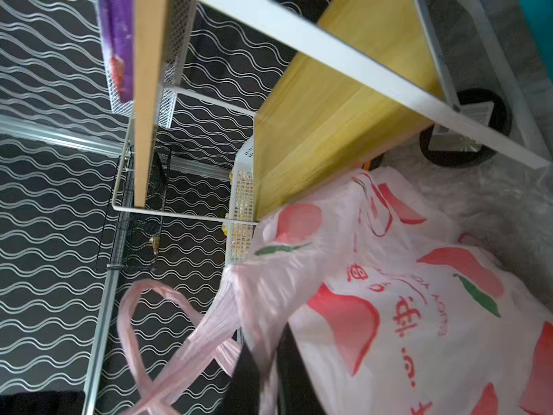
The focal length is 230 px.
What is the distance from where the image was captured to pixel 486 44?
26.8cm

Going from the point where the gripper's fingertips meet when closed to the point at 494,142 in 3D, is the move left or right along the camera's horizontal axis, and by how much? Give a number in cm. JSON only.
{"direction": "right", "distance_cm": 16.8}

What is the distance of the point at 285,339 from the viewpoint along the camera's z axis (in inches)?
3.17

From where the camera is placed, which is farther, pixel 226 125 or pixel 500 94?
pixel 226 125

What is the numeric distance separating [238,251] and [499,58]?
0.60m

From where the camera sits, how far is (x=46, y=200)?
2.114ft

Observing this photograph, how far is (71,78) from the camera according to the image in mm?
529

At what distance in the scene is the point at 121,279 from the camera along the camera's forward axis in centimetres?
69.4

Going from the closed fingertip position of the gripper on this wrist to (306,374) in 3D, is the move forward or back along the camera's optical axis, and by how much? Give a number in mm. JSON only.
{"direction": "back", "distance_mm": 29}

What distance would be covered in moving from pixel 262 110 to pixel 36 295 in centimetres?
73.5

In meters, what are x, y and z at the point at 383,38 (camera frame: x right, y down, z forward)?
(0.089, -0.132, 0.193)

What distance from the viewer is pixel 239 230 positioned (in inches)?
26.44

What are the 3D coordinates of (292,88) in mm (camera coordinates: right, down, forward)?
(21, -157, 321)

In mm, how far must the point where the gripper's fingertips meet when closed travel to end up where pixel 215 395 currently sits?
856

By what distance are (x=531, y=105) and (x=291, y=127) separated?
24.1cm

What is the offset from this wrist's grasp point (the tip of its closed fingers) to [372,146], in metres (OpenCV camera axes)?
(0.082, -0.095, 0.096)

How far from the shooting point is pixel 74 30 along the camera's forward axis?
1.430ft

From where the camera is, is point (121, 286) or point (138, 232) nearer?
point (121, 286)

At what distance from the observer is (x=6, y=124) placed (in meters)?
0.62

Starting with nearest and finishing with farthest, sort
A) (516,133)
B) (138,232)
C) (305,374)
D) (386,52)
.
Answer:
1. (305,374)
2. (386,52)
3. (516,133)
4. (138,232)

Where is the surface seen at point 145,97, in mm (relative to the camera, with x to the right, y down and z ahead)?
(-77, -61, 131)

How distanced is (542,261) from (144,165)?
0.36 meters

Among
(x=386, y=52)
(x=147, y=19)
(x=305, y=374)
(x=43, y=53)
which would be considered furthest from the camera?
(x=43, y=53)

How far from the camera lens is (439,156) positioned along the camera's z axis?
279mm

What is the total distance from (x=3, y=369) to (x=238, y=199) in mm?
670

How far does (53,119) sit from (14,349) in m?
0.57

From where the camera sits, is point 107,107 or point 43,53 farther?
point 107,107
